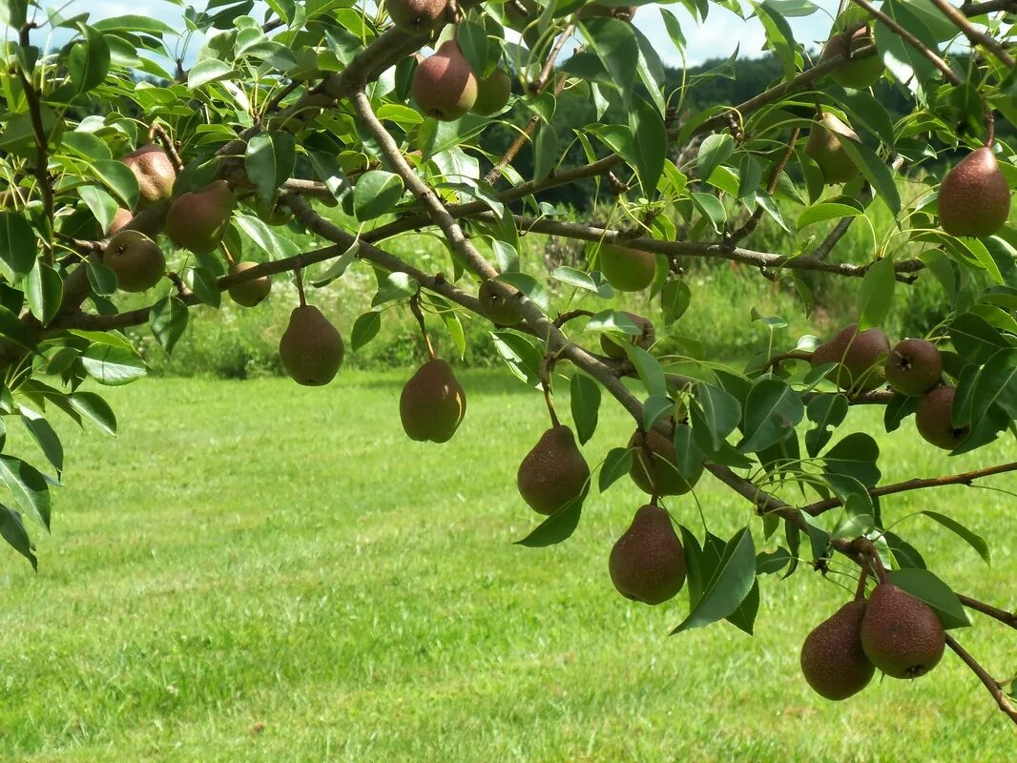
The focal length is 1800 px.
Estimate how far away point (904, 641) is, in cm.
131.3
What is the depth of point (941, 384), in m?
1.585
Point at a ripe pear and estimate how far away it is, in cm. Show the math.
Position in the image: (837, 654)
Edges: (830, 699), (848, 601)
Span in pixels = √((848 − 830)² + (699 − 601)²) = 100 px
Real span ≈ 7.6 cm
Depth = focal length × real span ÷ span in pixels = 1800 × 7.6 ÷ 100 = 136.8 cm
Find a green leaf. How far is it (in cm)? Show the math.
Position in the image: (725, 584)
Edges: (674, 634), (752, 536)
Span in pixels = √((752 − 674)² + (634 − 536)²) = 125 px
Real span ≈ 9.2 cm
Depth = focal length × real span ÷ span in pixels = 1800 × 9.2 ÷ 125 = 132.5 cm
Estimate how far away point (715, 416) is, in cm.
132.8
